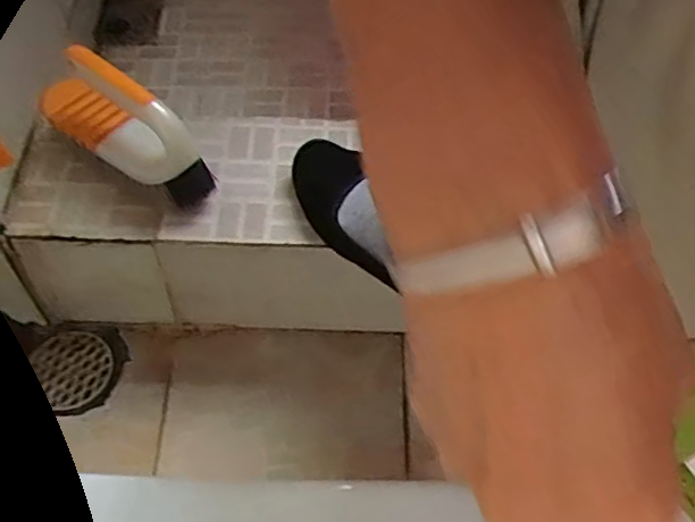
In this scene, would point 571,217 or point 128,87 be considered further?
point 128,87

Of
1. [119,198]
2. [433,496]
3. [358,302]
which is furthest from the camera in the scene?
[358,302]

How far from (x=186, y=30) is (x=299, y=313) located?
0.374 m

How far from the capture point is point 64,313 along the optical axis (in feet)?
2.329

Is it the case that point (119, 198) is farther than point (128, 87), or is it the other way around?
point (119, 198)

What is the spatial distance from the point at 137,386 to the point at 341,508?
0.448 meters

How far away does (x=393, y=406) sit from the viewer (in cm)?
70.5

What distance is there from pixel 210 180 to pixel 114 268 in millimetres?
126

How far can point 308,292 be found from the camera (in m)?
0.690

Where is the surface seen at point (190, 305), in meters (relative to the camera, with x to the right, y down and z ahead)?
(-0.162, 0.046, 0.709)

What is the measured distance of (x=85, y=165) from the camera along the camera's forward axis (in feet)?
2.158

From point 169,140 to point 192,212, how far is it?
7.0cm

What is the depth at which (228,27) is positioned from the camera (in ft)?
2.782

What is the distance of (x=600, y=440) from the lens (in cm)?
15.6

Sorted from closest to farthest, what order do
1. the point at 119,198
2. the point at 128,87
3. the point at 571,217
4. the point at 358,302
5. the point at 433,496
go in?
the point at 571,217 < the point at 433,496 < the point at 128,87 < the point at 119,198 < the point at 358,302

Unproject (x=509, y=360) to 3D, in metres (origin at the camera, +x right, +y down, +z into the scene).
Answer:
(0.038, 0.023, 0.162)

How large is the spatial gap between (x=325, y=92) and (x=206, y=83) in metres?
0.135

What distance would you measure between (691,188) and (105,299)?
22.67 inches

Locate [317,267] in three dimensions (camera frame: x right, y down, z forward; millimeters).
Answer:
(-28, 6, 651)

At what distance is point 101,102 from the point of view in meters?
0.609

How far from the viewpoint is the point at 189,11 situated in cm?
83.7

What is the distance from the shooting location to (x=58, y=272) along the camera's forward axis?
65.2 cm

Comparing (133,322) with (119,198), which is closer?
(119,198)
